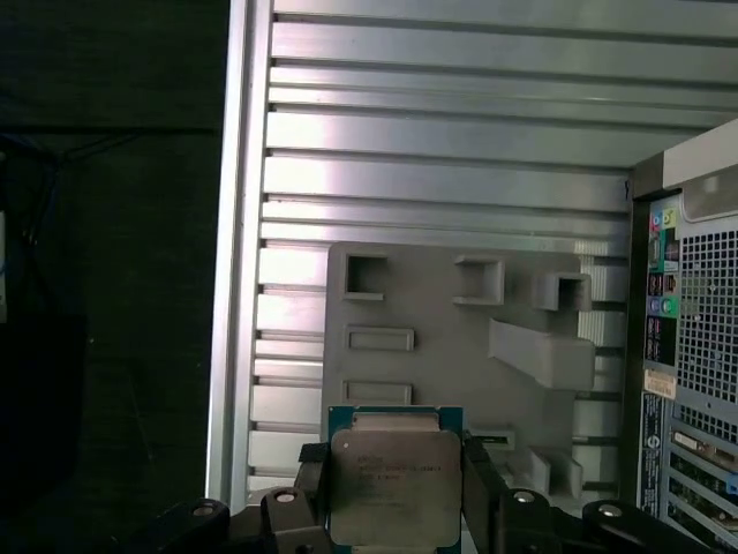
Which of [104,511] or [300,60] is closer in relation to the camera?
[300,60]

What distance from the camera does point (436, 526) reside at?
0.484ft

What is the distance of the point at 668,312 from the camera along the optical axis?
356 millimetres

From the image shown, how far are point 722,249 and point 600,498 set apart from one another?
0.771 feet

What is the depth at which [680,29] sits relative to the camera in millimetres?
401

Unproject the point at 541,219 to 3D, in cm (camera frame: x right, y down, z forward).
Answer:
(15.3, -5.4, 40.1)

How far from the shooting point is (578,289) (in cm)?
36.4

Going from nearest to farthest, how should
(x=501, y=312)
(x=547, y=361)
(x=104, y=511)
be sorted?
(x=547, y=361)
(x=501, y=312)
(x=104, y=511)

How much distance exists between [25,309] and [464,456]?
1439 millimetres

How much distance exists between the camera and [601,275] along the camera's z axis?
401mm

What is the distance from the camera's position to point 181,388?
123.6 cm

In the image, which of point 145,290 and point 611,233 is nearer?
point 611,233

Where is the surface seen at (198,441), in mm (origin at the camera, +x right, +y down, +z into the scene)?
(-455, 432, 1234)

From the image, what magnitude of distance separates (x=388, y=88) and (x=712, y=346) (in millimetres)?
319

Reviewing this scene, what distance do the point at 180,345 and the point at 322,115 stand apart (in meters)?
1.008

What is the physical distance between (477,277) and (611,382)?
0.152m

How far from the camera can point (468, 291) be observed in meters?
0.393

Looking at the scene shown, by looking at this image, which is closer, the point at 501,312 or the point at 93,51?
the point at 501,312

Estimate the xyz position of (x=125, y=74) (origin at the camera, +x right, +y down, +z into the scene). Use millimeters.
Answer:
(-662, -568, 1241)

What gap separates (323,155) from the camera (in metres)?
0.403

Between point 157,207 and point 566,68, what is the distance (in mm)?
1120

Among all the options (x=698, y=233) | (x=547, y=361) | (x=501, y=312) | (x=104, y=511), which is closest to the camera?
(x=547, y=361)

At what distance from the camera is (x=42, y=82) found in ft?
4.066
